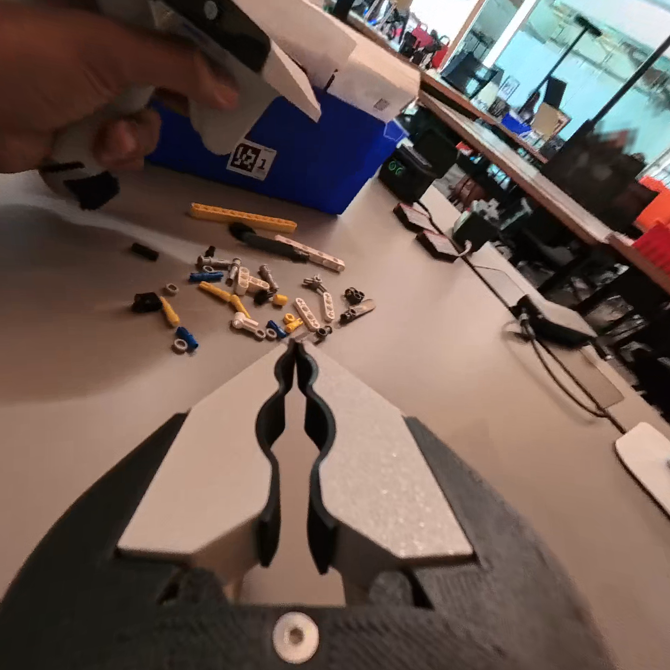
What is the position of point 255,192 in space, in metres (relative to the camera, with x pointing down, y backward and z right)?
(-0.139, -0.386, -0.082)

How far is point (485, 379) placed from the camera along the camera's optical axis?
37.3cm

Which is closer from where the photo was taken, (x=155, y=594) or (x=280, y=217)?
(x=155, y=594)

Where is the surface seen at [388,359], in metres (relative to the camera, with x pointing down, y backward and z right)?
(0.021, -0.308, 0.041)

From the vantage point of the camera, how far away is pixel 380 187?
0.627m

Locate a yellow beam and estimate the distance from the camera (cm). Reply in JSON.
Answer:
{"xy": [242, 217], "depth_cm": 32.2}

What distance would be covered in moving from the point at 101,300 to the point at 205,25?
0.442ft

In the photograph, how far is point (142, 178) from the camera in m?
0.299

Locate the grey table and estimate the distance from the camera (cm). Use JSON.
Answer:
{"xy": [448, 377], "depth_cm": 33.8}

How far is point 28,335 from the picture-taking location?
0.161 m

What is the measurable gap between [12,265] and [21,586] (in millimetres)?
191

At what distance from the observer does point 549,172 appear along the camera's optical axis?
8.825 ft

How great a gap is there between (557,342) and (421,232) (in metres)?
0.248

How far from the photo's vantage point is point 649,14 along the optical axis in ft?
18.025

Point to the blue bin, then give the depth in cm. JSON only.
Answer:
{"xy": [310, 155], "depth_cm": 37.8}

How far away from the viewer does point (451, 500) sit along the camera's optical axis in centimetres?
7.3

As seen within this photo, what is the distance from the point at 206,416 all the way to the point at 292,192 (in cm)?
35.4

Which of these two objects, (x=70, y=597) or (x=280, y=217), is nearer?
(x=70, y=597)

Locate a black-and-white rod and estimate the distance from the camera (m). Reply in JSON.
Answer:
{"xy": [286, 248], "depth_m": 0.324}

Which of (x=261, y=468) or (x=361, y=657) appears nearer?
(x=361, y=657)

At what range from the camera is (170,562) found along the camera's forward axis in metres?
0.057
